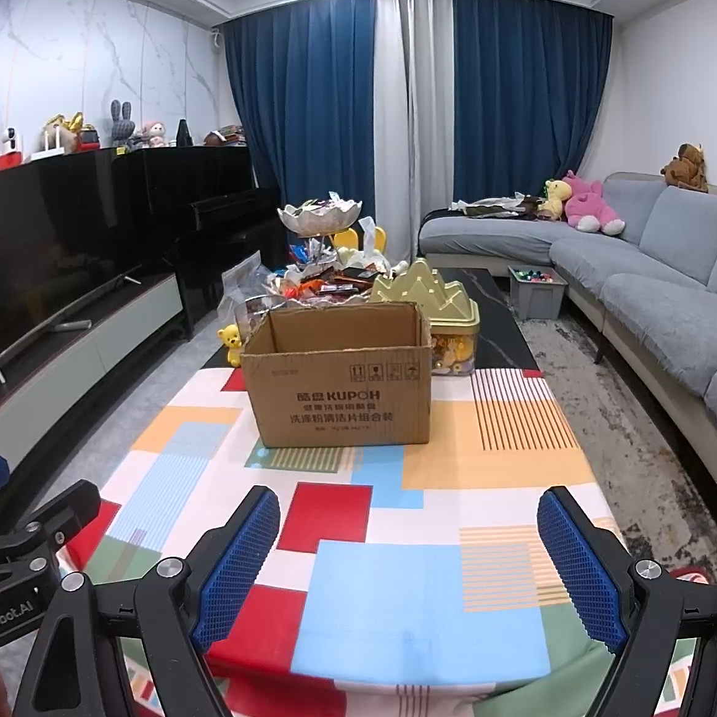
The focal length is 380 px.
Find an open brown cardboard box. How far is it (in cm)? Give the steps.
Location: (342, 384)
Opposite edges: (243, 377), (431, 372)
Span in pixels = √((431 − 243)² + (377 − 372)²) = 188 px
Physical span ≈ 23.0 cm
Distance = focal length × physical span / span in pixels = 380 × 23.0 / 188 = 46.5 cm
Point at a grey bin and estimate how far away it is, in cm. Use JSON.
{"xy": [536, 291], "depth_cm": 180.5}
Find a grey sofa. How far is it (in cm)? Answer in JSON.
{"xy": [711, 304], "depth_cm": 100.5}
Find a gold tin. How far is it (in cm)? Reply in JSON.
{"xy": [447, 322], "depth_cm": 61.3}
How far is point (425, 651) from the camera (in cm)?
27.1
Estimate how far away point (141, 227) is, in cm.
153.5
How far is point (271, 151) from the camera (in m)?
2.387
